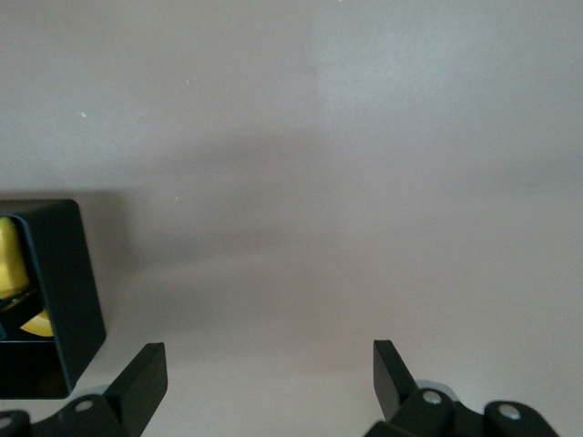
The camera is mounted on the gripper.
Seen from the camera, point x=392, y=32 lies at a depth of 39.1 cm.
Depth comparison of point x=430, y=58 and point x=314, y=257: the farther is point x=314, y=257.
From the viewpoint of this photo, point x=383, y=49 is 39.6 cm away.
